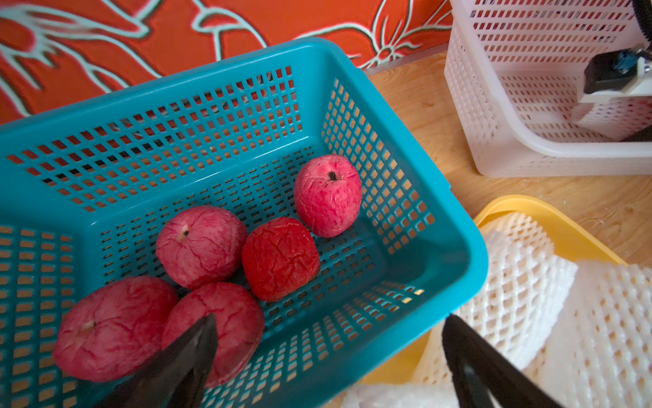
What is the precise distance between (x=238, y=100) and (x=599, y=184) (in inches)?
18.43

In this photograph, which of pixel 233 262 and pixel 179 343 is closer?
pixel 179 343

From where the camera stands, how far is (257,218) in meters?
0.263

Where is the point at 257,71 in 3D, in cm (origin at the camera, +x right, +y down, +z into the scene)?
(-7.3, -11.8, 23.0)

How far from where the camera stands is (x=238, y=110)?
247 millimetres

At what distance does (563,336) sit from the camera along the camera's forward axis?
0.152m

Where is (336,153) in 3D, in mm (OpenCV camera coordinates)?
(7, -50, 280)

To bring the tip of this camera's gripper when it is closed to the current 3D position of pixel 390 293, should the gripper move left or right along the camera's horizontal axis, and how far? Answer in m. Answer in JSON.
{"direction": "right", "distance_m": 0.049}

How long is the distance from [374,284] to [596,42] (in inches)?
19.19

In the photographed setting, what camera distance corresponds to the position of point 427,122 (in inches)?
13.35

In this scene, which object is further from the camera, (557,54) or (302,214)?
(557,54)

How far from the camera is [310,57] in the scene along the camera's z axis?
0.242 m

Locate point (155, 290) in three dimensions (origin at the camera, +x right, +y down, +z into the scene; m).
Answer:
(-0.143, 0.071, 0.187)

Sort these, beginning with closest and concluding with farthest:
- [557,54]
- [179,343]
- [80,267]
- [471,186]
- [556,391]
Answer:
[179,343]
[556,391]
[80,267]
[471,186]
[557,54]

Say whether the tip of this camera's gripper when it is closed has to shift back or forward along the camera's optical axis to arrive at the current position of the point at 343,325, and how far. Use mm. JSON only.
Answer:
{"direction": "forward", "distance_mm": 76}

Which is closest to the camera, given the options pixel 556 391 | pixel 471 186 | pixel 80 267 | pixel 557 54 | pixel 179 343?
pixel 179 343

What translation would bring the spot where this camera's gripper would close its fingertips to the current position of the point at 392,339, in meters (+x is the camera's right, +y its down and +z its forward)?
(0.035, 0.024, 0.033)

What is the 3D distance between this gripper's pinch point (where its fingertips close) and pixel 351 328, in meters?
0.072

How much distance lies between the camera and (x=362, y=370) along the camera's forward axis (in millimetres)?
122

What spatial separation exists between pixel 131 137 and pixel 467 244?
300 mm

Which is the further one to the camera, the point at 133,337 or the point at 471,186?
the point at 471,186

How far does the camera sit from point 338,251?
0.251m

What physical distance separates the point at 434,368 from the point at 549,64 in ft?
1.526

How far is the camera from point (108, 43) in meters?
0.233

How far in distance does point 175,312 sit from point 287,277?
0.271 ft

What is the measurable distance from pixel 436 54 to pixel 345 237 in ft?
1.172

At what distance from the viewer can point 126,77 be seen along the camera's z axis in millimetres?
260
